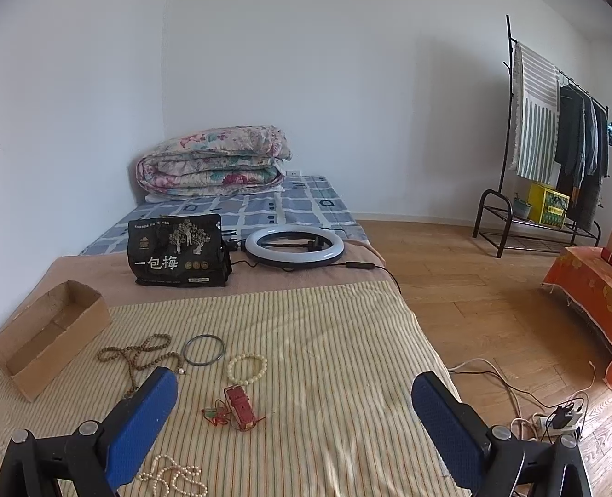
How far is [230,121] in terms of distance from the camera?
1.59 metres

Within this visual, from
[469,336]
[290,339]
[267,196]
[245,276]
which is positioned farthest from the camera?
[267,196]

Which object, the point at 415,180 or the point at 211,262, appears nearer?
the point at 211,262

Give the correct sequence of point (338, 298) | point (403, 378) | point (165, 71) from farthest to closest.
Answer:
point (165, 71) → point (338, 298) → point (403, 378)

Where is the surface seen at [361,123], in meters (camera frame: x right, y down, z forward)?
(0.354, -0.800, 1.663)

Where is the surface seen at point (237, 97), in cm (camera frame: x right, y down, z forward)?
(-40.0, -93.9, 152.5)

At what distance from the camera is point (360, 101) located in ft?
5.25

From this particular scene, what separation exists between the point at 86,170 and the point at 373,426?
46.76 inches

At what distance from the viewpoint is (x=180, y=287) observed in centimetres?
57.2

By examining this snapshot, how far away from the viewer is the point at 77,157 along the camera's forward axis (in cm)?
75.4

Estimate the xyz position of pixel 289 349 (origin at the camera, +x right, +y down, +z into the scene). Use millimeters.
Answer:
(-25, 156, 421)

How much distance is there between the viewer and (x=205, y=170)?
4.092 ft

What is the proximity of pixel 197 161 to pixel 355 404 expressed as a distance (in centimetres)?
122.5

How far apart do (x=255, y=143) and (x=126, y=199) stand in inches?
26.10

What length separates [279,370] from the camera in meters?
0.38

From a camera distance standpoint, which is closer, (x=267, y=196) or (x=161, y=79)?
(x=267, y=196)

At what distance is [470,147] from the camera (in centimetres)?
173.8

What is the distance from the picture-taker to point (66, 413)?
0.25 m

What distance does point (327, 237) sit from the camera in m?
0.77

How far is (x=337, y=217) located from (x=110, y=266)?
2.543ft

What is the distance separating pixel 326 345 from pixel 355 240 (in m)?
0.42

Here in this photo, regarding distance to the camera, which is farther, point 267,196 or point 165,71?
point 165,71

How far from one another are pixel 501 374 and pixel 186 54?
7.318ft
